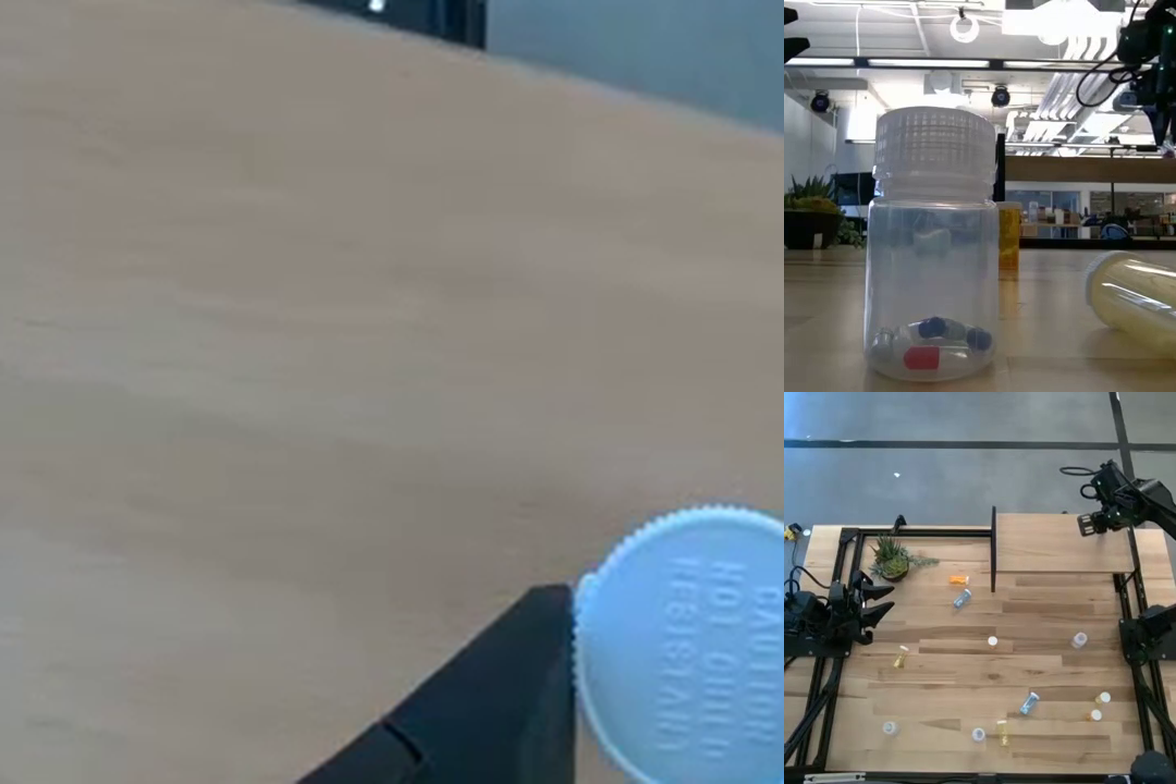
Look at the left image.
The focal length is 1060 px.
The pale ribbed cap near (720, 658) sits 9 centimeters from the camera.
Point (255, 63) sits 16 centimeters from the camera.
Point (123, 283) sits 16 centimeters from the camera.
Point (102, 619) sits 16 centimeters from the camera.
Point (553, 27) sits 115 centimeters from the camera.
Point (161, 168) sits 16 centimeters from the camera.
